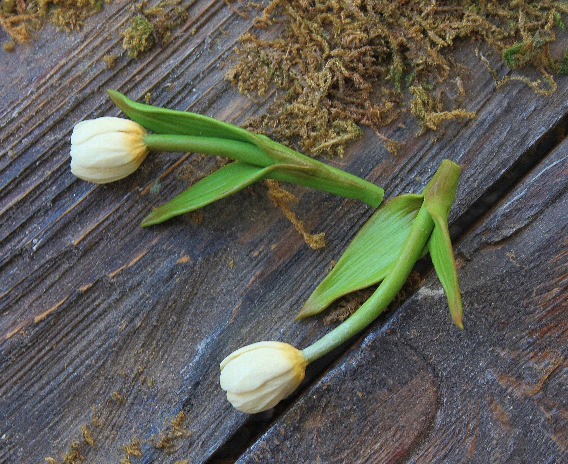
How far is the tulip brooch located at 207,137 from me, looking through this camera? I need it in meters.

0.169 m

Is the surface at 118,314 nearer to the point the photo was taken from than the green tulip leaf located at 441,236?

no

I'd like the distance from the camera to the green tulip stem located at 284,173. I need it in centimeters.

16.7 cm

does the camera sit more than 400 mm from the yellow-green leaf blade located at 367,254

no

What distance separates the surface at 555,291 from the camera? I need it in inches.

6.6 in

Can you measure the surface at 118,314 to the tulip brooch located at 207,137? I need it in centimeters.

5.8 cm

